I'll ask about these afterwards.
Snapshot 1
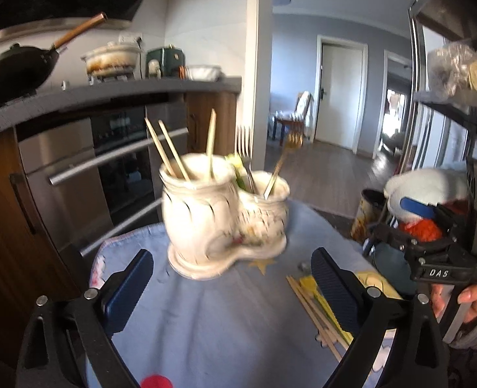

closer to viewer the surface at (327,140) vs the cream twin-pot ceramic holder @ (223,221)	cream twin-pot ceramic holder @ (223,221)
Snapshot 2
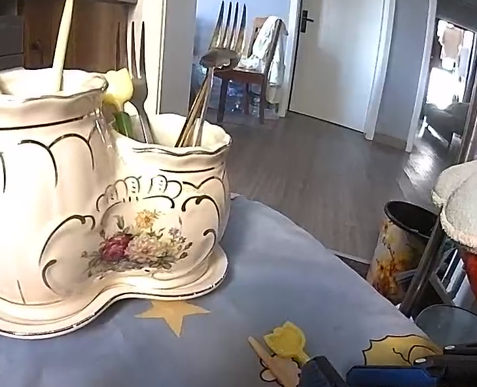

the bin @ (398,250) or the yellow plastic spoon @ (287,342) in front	yellow plastic spoon
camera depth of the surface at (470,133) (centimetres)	72
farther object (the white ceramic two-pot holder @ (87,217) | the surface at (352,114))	surface at (352,114)
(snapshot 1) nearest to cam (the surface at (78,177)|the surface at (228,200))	surface at (228,200)
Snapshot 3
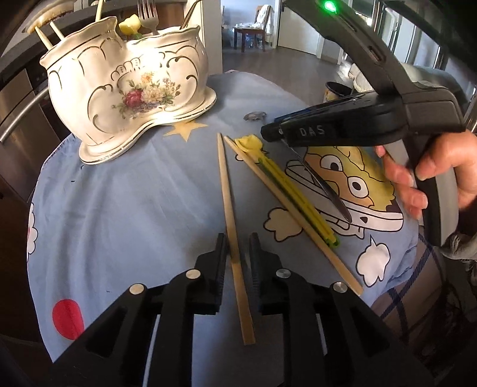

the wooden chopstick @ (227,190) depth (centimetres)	15
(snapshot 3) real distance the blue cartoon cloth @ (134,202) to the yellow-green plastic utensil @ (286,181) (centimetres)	13
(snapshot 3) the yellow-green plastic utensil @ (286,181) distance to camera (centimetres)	15
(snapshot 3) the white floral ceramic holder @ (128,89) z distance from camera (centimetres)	12
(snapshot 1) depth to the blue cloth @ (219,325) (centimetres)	20
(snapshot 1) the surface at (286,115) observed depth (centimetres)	316
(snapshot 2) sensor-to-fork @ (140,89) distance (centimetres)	27
